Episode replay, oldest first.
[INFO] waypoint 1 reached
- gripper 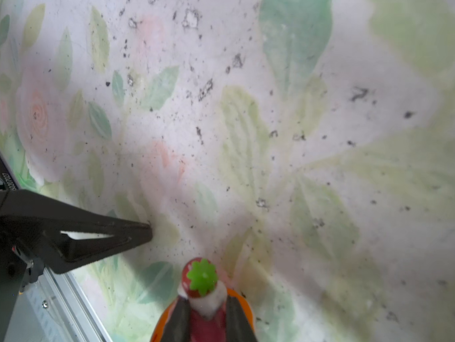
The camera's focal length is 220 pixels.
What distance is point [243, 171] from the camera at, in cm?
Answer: The picture puts point [243, 171] at a depth of 11.7 cm.
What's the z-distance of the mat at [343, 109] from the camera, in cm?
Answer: Seen from the camera, the mat at [343, 109] lies at a depth of 9.6 cm.
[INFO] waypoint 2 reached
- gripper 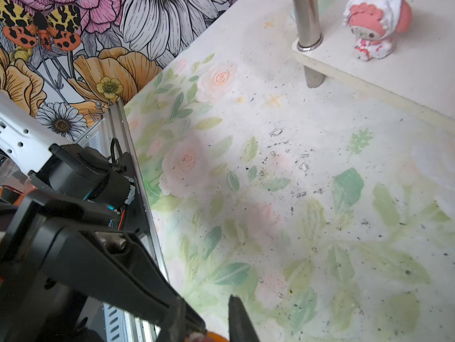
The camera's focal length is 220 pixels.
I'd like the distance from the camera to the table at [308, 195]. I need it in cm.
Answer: In camera coordinates, the table at [308, 195] has a depth of 28.9 cm.
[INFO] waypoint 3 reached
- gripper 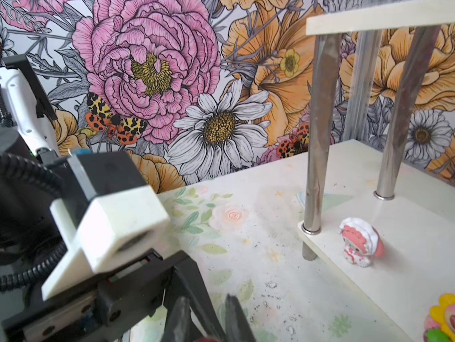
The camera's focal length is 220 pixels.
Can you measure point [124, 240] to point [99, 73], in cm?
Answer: Taking depth into account, point [124, 240] and point [99, 73] are 57.6 cm apart.
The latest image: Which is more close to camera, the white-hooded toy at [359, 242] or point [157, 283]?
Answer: Depth-wise, of the white-hooded toy at [359, 242] and point [157, 283], the nearer is point [157, 283].
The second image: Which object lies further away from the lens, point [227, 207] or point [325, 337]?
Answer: Of the two, point [227, 207] and point [325, 337], the farther is point [227, 207].
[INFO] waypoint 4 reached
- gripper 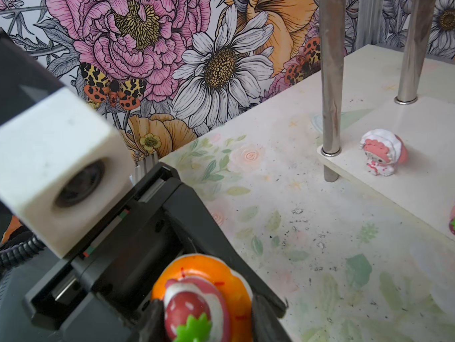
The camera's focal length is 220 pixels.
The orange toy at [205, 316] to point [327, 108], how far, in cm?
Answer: The estimated distance from point [327, 108] to the orange toy at [205, 316] is 33.3 cm.
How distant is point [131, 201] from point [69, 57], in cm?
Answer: The direct distance between point [69, 57] and point [131, 201] works out to 55.7 cm.
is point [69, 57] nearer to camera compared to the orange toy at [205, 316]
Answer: No
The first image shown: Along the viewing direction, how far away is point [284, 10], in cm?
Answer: The depth at point [284, 10] is 10.3 cm.
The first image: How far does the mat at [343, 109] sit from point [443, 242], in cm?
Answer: The segment joining point [443, 242] and the mat at [343, 109] has a length of 5.6 cm.
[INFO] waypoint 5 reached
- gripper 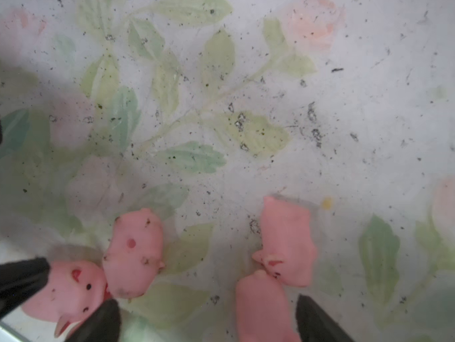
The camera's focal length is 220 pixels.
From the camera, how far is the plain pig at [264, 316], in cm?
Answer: The camera is separated from the plain pig at [264, 316] by 12.1 cm.
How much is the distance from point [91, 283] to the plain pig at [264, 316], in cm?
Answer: Point [91, 283] and the plain pig at [264, 316] sit about 9.9 cm from each other.
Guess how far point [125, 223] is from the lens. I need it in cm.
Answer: The z-distance from the camera to point [125, 223] is 12.1 cm.
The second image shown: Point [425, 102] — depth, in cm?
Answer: The depth of point [425, 102] is 21.8 cm.
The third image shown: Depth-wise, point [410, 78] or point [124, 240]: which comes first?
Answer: Out of point [410, 78] and point [124, 240], closest to the camera is point [124, 240].
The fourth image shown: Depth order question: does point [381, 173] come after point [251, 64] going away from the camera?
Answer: No
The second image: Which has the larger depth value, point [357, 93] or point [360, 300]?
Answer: Of point [357, 93] and point [360, 300], the more distant from the viewpoint is point [357, 93].
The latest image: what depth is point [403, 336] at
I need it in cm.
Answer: In camera coordinates, point [403, 336] has a depth of 15.0 cm.
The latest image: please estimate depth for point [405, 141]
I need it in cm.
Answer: Point [405, 141] lies at roughly 17.3 cm from the camera.
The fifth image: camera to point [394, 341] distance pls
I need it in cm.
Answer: Relative to the camera, point [394, 341] sits at a depth of 14.9 cm.
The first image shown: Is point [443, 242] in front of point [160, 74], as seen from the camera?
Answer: Yes
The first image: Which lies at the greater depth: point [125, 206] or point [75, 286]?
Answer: Checking point [125, 206] against point [75, 286], the farther from the camera turns out to be point [75, 286].
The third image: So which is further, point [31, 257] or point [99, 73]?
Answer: Of the pair point [31, 257] and point [99, 73], the one farther out is point [99, 73].
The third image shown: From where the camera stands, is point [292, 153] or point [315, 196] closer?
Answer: Of point [292, 153] and point [315, 196], the one in front from the camera's view is point [315, 196].
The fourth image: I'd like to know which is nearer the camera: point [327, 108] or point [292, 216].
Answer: Looking at point [327, 108] and point [292, 216], the camera sits closer to point [327, 108].
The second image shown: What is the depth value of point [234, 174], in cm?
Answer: The estimated depth of point [234, 174] from the camera is 34.7 cm.
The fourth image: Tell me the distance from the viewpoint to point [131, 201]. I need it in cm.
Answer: Seen from the camera, point [131, 201] lies at a depth of 12.7 cm.
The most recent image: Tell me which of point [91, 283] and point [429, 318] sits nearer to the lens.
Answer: Measured from the camera, the closer of point [91, 283] and point [429, 318] is point [91, 283].
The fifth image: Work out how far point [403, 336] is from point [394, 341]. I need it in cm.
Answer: From point [403, 336] to point [394, 341] it is 0.6 cm.
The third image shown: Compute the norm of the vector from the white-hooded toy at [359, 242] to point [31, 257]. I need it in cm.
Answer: The white-hooded toy at [359, 242] and point [31, 257] are 34.8 cm apart.
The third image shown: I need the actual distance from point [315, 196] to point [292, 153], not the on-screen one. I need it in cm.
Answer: Straight-line distance, point [315, 196] to point [292, 153]: 46.3 cm.
